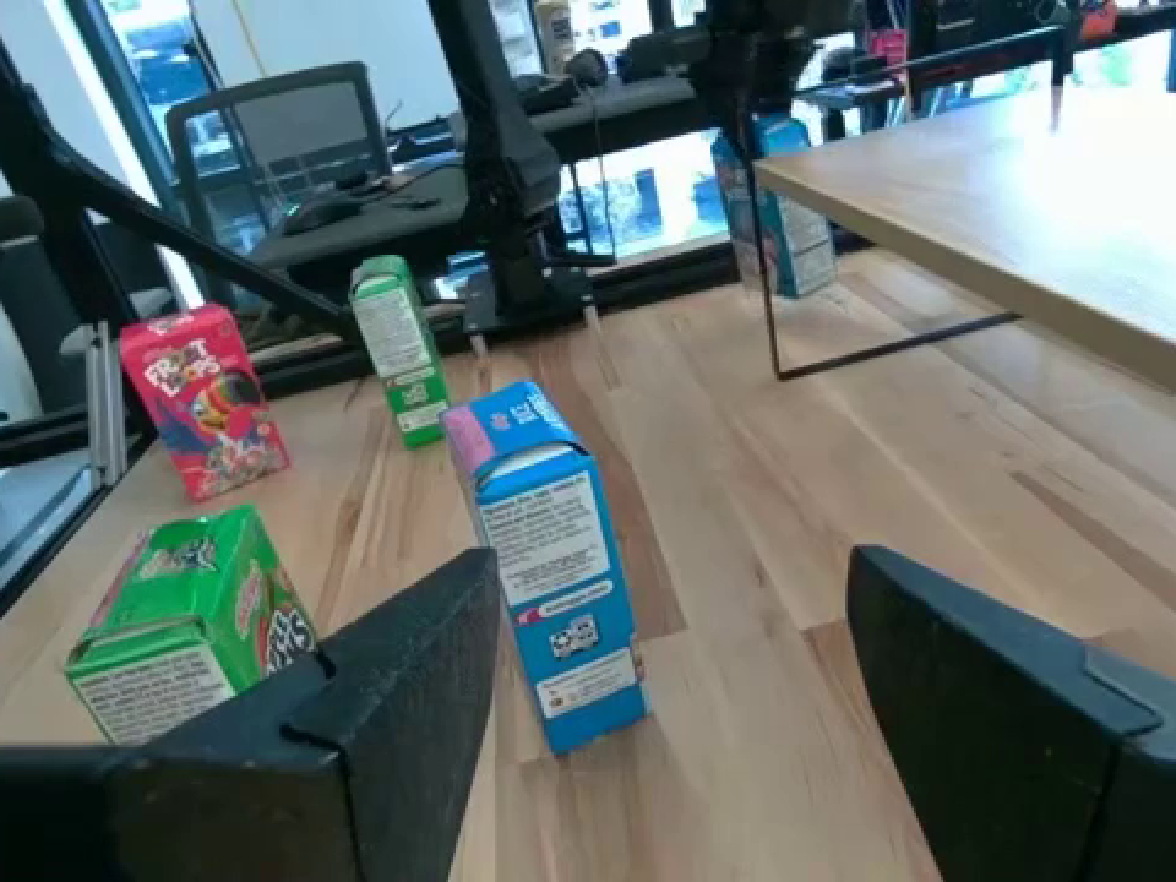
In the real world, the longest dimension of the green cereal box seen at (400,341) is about 136mm.
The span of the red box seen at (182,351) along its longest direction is 129mm.
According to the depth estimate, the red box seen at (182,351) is 545mm from the camera.
